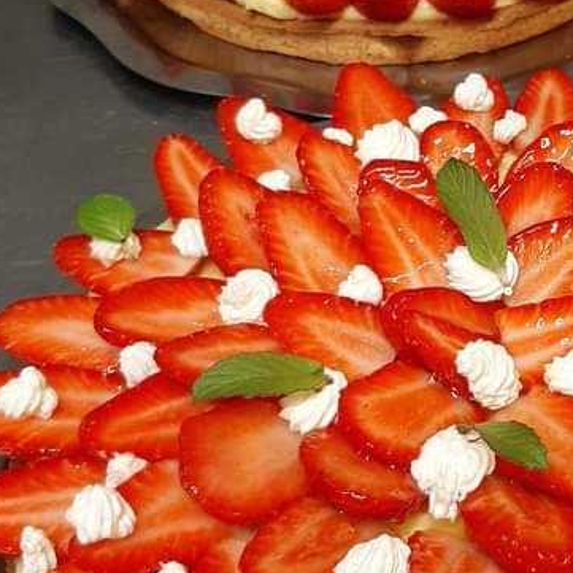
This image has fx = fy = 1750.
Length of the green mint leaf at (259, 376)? 0.033 metres
